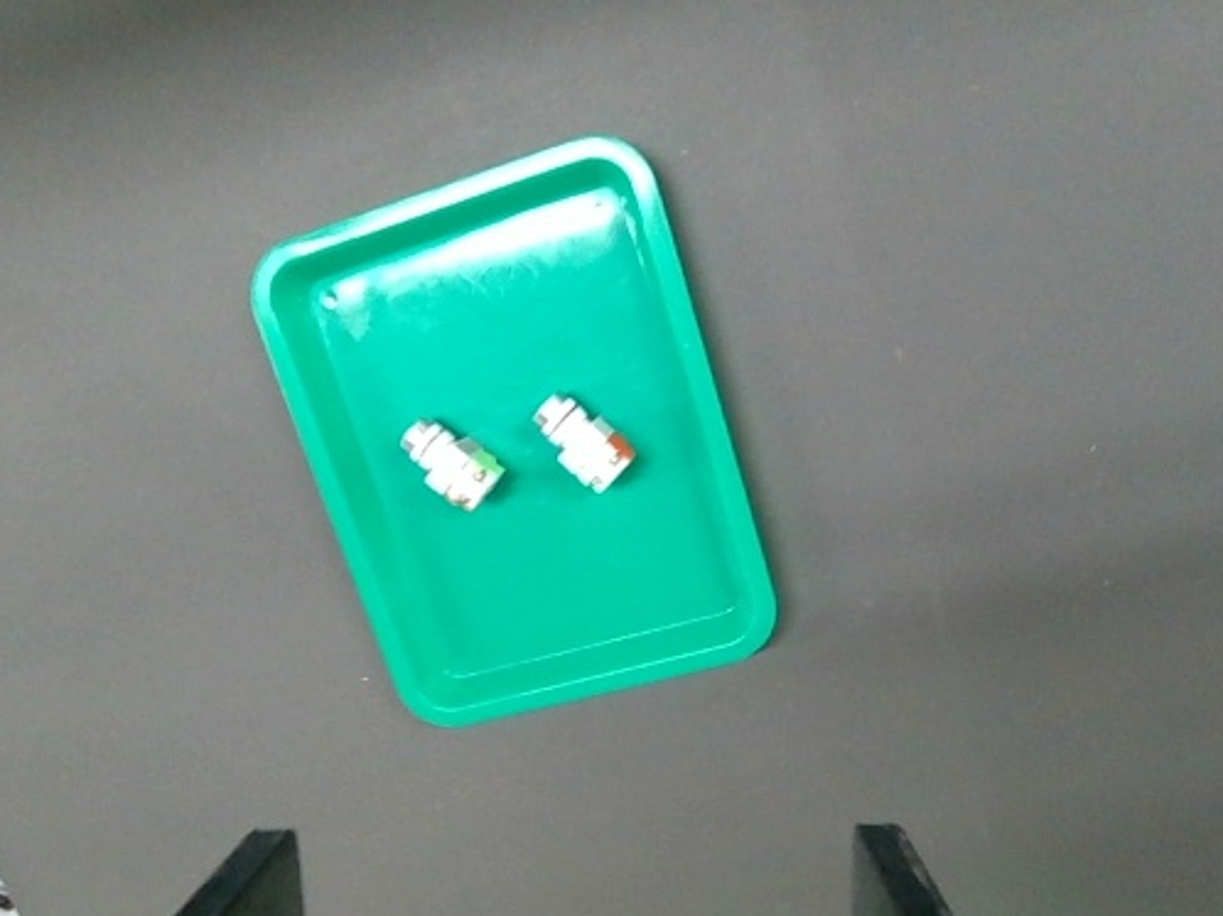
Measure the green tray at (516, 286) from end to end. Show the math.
Actual span ≈ 33.2 cm
Opposite edges: (437, 190), (597, 693)
Apparent span = √((597 − 437)² + (693 − 190)²) = 528 px
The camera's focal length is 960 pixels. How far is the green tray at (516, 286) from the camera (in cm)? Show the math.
Depth = focal length × actual span ÷ apparent span = 960 × 33.2 ÷ 528 = 60.4 cm
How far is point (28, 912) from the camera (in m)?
0.776
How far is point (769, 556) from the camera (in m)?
0.621
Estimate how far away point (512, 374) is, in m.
0.611
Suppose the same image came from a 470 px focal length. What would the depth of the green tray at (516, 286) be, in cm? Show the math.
Depth = focal length × actual span ÷ apparent span = 470 × 33.2 ÷ 528 = 29.6 cm
